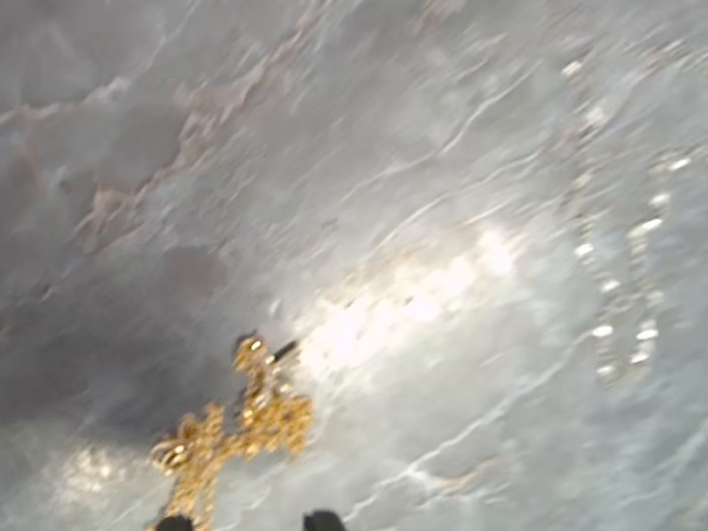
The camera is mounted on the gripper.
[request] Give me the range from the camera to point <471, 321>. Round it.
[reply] Point <471, 321> sits 15 cm from the camera.
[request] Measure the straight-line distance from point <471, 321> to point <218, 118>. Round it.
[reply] The Euclidean distance from point <471, 321> to point <218, 118> measures 7 cm.
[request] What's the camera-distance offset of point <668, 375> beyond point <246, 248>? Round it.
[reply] Measured from the camera, point <668, 375> sits behind point <246, 248> by 4 cm.
